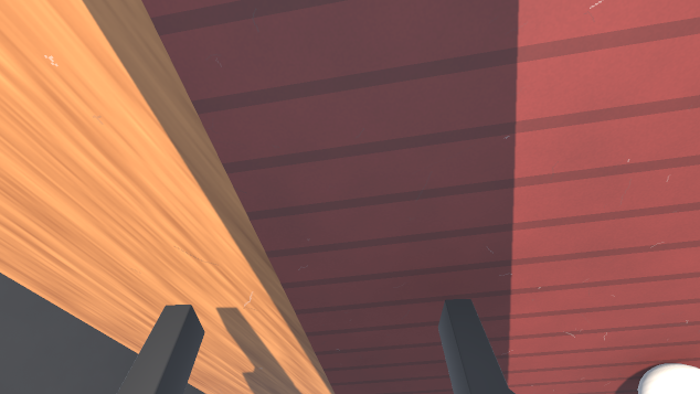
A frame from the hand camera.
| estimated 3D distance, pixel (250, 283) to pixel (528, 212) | 11.0 cm |
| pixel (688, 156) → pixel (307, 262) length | 12.4 cm |
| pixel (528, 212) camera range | 11.4 cm |
